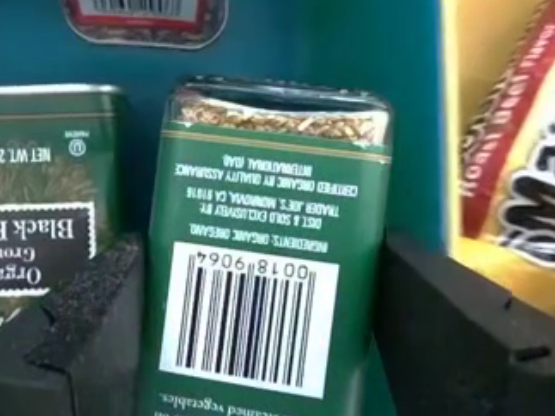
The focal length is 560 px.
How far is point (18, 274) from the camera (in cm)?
12.9
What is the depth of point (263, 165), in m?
0.093
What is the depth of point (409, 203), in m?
0.111
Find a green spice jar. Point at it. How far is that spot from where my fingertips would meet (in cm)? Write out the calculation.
Where the fingertips would meet: pixel (252, 252), depth ≈ 11.0 cm
Green spice jar: pixel (274, 159), depth ≈ 9.3 cm
Forward = object depth − fingertip depth = 9.3 − 11.0 = -1.7 cm
Right of the fingertips ≈ 0.2 cm
Down from the fingertips ≈ -1.8 cm
Distance = √(forward² + right² + down²) = √((-1.7)² + 0.2² + (-1.8)²) = 2.5 cm
